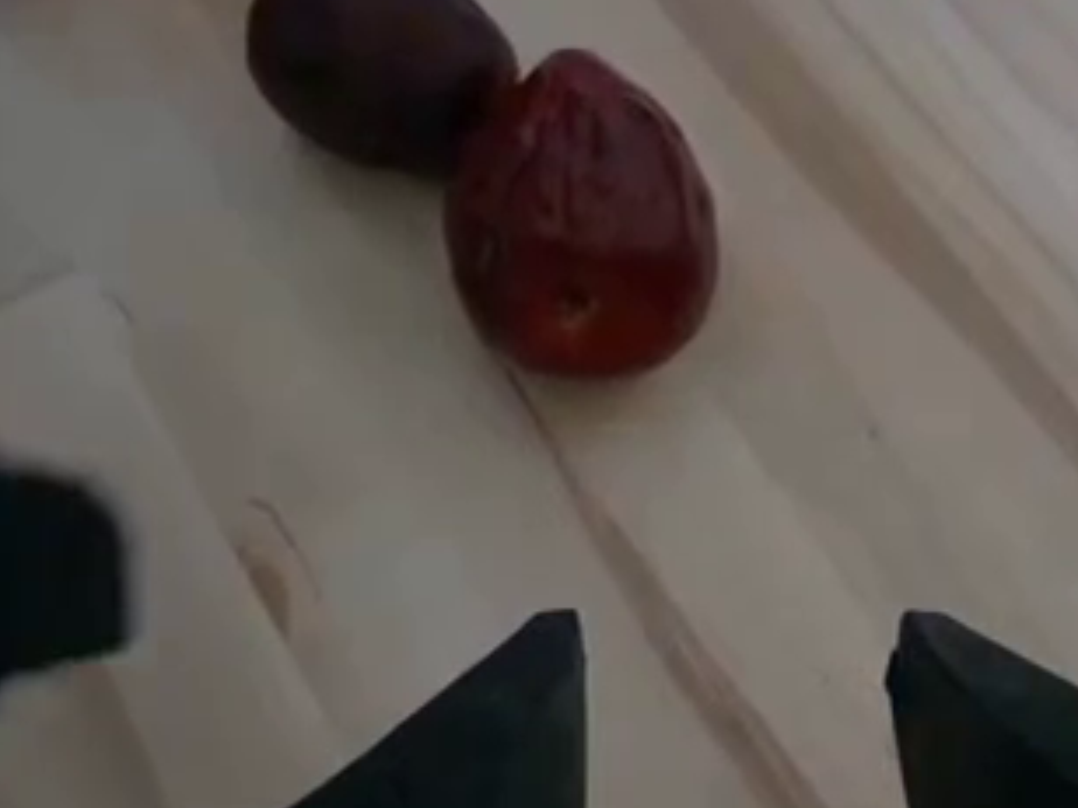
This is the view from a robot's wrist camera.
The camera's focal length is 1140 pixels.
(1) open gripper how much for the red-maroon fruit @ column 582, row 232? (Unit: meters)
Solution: 0.075 meters wide.
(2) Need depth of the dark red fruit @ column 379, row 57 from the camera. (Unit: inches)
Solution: 12.2 inches.
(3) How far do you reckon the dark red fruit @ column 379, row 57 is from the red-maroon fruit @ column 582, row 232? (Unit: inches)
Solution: Around 3.4 inches.
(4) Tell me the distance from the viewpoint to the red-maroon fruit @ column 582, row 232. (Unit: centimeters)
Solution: The camera is 27.7 centimeters from the red-maroon fruit @ column 582, row 232.
